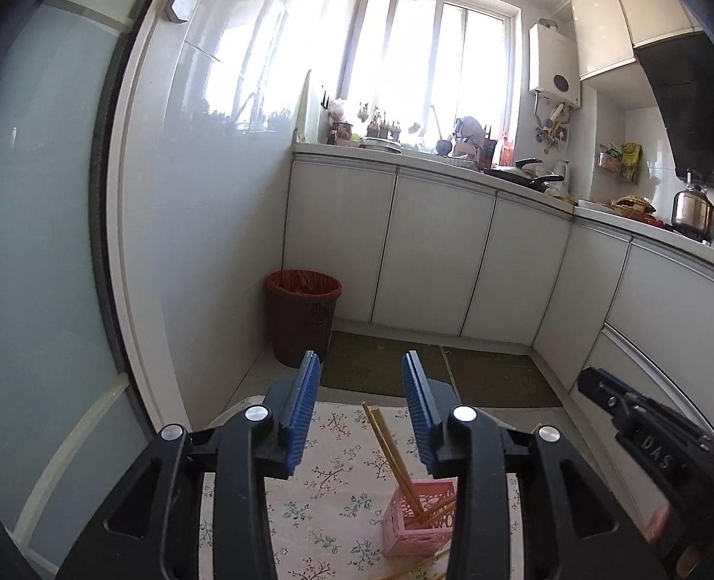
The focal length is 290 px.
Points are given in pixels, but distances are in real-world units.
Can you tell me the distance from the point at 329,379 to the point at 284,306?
0.304m

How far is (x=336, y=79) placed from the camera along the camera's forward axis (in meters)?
1.378

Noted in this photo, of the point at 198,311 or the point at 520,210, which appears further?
the point at 520,210

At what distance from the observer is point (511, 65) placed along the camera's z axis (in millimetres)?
1251

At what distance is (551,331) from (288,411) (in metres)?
1.344

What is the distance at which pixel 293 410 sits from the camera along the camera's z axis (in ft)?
0.272

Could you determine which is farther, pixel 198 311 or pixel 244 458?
pixel 198 311

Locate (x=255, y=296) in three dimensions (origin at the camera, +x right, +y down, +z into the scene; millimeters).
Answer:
(-340, 23, 921)

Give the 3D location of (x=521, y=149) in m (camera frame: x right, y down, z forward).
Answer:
(0.981, -0.846, 1.371)

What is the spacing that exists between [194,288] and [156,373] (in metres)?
0.301

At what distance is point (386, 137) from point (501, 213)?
840mm

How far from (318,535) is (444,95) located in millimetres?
1979

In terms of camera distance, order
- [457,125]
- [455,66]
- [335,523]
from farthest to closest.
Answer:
[455,66] → [457,125] → [335,523]

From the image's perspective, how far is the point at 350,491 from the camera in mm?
346

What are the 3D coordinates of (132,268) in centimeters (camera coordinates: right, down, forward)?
(-22.9, -2.2, 22.7)

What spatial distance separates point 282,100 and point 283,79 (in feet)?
0.239

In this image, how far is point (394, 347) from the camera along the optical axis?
4.013ft

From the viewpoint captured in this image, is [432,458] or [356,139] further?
[356,139]

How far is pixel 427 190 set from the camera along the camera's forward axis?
1.013 metres

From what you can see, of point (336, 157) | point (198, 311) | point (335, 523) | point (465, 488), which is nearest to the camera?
point (465, 488)

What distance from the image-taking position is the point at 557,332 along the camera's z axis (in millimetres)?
1027

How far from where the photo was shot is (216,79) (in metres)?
0.407

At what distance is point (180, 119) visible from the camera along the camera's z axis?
14.15 inches
